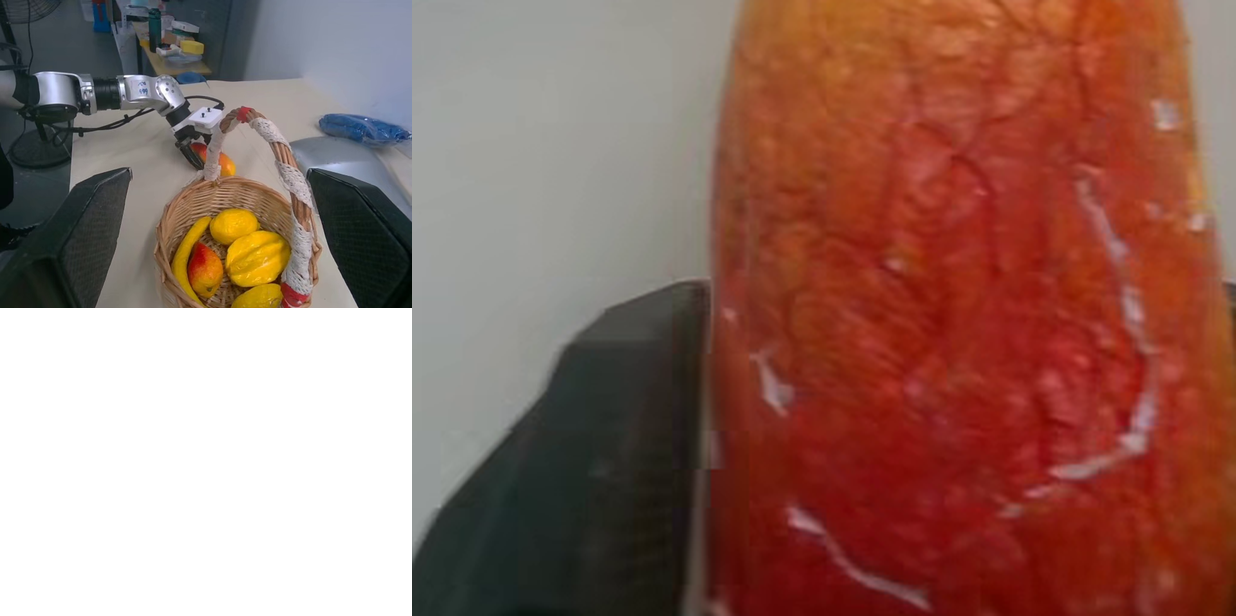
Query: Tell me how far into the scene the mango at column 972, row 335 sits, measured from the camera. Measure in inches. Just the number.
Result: 2.6
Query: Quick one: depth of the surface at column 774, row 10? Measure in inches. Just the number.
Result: 3.1
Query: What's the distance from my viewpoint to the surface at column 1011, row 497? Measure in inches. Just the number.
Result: 2.5
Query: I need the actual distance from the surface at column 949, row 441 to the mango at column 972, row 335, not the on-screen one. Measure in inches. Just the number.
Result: 0.3
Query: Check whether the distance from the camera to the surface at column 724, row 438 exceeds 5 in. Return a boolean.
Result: False
